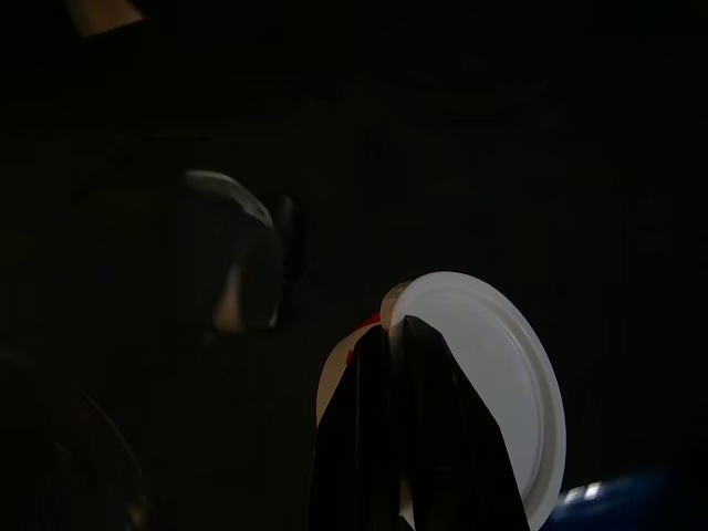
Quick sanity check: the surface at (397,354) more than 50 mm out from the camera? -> yes
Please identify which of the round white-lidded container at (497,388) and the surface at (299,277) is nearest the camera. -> the round white-lidded container at (497,388)
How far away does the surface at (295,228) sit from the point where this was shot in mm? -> 614 mm
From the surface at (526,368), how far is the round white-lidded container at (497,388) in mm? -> 12 mm
